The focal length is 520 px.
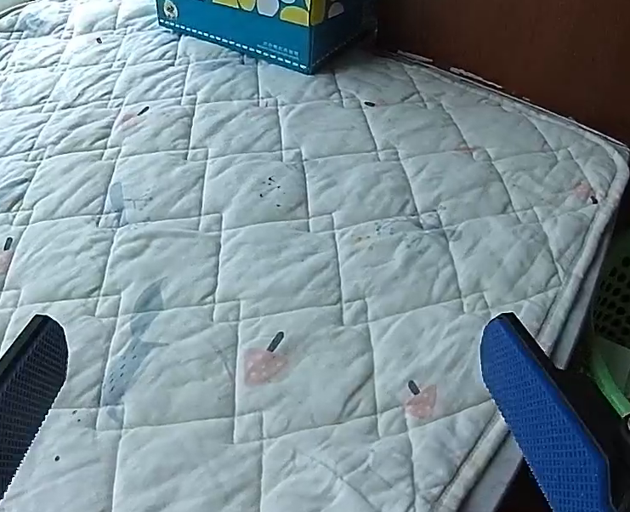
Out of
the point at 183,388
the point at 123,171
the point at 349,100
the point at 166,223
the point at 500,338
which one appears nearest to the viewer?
the point at 500,338

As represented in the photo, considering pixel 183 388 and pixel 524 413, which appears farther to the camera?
pixel 183 388

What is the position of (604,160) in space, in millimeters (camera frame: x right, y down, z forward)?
(261, -75, 413)

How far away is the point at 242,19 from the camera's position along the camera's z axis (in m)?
0.480

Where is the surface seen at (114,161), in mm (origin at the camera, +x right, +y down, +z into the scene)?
(-168, -77, 411)

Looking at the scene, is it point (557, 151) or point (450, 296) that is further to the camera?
point (557, 151)

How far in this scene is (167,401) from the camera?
28.0cm

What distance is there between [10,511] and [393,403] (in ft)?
0.720

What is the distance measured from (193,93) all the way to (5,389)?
43.6 cm

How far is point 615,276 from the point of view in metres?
0.459

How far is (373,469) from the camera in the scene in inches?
10.04

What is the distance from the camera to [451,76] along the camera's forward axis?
1.646 feet

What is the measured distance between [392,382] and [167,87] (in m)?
0.359

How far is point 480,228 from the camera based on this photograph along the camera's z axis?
36.5 centimetres

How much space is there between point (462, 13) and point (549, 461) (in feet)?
1.552

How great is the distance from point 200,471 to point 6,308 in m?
0.176

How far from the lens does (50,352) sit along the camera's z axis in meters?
0.102

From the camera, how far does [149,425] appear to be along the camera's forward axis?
0.886 ft

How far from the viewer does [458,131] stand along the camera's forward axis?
437 mm

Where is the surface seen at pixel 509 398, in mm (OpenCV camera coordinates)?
(42, 32, 105)

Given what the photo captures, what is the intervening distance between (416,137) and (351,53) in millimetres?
154

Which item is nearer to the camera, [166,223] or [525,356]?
[525,356]

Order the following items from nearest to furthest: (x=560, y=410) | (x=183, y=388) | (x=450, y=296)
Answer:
(x=560, y=410)
(x=183, y=388)
(x=450, y=296)
